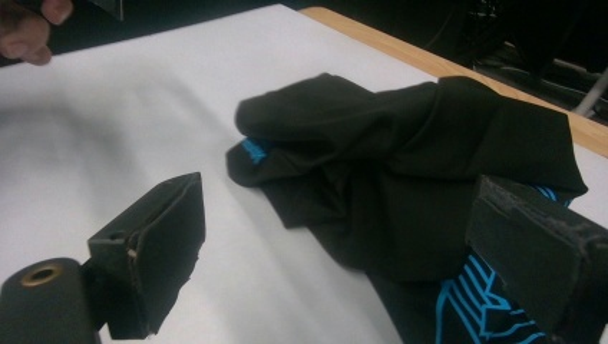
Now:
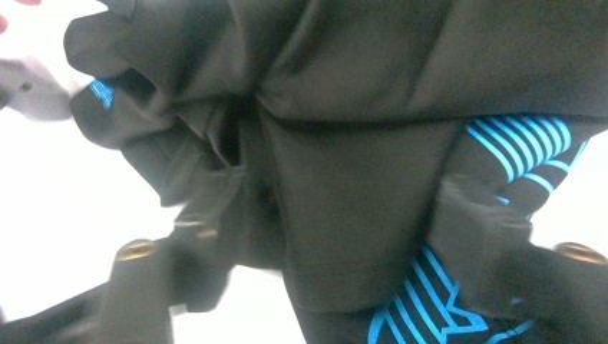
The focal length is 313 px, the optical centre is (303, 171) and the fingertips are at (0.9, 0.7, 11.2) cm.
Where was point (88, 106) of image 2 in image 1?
[239, 157]
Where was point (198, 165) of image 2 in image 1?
[314, 201]
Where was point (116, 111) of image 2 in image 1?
[268, 161]
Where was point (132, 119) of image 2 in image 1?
[281, 168]
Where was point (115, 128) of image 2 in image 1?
[262, 172]
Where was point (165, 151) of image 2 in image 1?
[287, 193]
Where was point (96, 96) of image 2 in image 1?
[245, 150]
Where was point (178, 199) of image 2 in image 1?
[298, 224]
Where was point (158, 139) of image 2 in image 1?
[285, 182]
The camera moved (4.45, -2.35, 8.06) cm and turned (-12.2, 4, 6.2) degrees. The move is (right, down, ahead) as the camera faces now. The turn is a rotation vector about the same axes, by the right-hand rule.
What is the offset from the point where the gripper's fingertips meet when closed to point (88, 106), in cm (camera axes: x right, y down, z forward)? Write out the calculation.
In image 1: (239, 157)
Lens distortion: small
With the camera's turn undone = (239, 157) rotated by (12.2, -4, -6.2) degrees = (209, 96)
Disparity in x = 209 - 88 = 121 px
Pixels from centre = 209 - 303 = -94 px
Depth = (focal length * move right - pixels from centre * move ahead) / disparity = (313 * 4.45 - (-94) * 8.06) / 121 = (1392.85 - (-757.64)) / 121 = 2150.49 / 121 = 17.8 cm
Right of the camera ~ -12.4 cm
Down from the camera ~ -3.7 cm
From the fingertips = (right, down, depth) - fingertips = (-12.4, -3.7, 17.8) - (0.9, 0.7, 11.2) = (-13.3, -4.4, 6.6) cm
Is that point where the fingertips would close? no
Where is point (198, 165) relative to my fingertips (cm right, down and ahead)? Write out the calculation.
In image 1: (314, 201)
Lens distortion: small
With the camera's turn undone = (314, 201) rotated by (12.2, -4, -6.2) degrees = (292, 134)
Disparity in x = 292 - 198 = 94 px
Pixels from centre = 292 - 303 = -11 px
Depth = (focal length * move right - pixels from centre * move ahead) / disparity = (313 * 4.45 - (-11) * 8.06) / 94 = (1392.85 - (-88.66)) / 94 = 1481.51 / 94 = 15.8 cm
Right of the camera = (x - centre x) * depth / focal length = (198 - 303) * 15.8 / 313 = -5.3 cm
Down from the camera = (y - centre y) * depth / focal length = (165 - 171) * 15.8 / 313 = -0.3 cm
From the fingertips = (right, down, depth) - fingertips = (-5.3, -0.3, 15.8) - (0.9, 0.7, 11.2) = (-6.2, -1.0, 4.6) cm
Is that point where the fingertips would close? no
